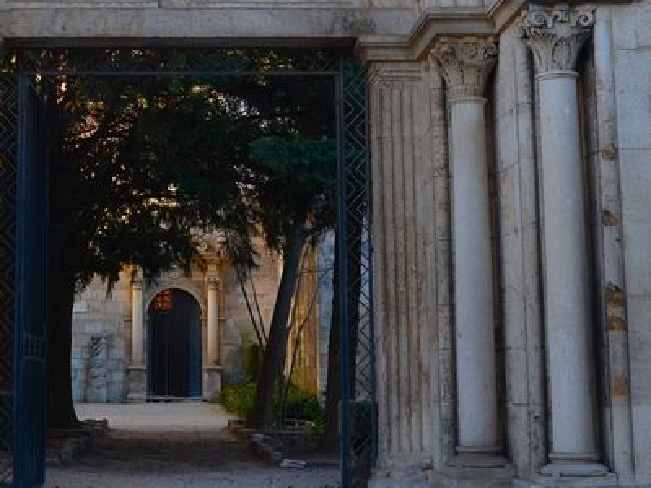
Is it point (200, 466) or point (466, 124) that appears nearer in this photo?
point (466, 124)

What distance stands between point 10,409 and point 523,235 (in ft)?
11.1

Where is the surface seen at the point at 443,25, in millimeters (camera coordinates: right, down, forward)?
(632, -1176, 7761)

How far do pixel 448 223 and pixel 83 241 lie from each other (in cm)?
710

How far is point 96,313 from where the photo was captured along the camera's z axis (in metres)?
30.7

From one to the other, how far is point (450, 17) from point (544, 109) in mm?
867

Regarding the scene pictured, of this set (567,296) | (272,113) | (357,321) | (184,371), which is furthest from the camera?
(184,371)

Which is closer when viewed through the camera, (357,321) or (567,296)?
(567,296)

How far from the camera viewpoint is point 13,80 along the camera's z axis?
866 cm

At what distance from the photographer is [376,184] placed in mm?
8267

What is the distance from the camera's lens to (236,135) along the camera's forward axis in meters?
14.2

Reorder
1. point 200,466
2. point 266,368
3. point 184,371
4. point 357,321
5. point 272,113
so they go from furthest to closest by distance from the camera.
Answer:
point 184,371
point 266,368
point 272,113
point 200,466
point 357,321

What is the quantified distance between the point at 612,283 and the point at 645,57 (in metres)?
1.12

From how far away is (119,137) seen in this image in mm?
14339

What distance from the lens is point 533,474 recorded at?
7226mm

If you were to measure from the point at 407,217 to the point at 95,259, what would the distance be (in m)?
7.45

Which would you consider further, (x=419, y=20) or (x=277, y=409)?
(x=277, y=409)

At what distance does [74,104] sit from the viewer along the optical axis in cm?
1356

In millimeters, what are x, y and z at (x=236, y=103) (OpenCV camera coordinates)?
(-904, -1438, 14668)

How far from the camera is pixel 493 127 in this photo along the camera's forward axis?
7881 millimetres

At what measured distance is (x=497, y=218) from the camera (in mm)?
7846

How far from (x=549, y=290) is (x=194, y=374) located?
25.8m

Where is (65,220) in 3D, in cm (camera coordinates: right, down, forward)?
(-251, -22, 1382)
